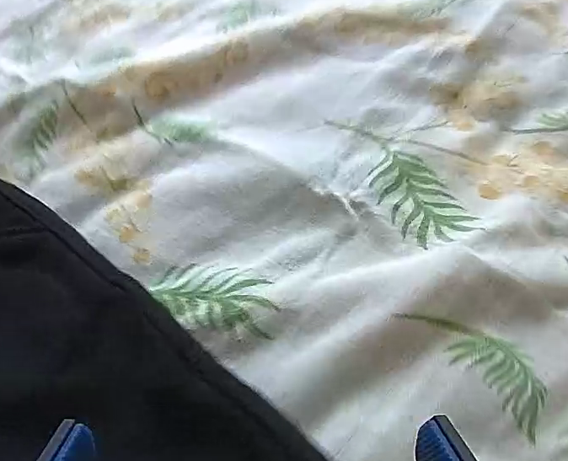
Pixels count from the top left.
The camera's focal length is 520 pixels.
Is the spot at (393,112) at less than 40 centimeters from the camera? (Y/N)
Y
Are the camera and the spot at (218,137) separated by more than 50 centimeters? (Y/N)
N
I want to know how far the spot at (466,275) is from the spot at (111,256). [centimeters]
13.7 centimeters
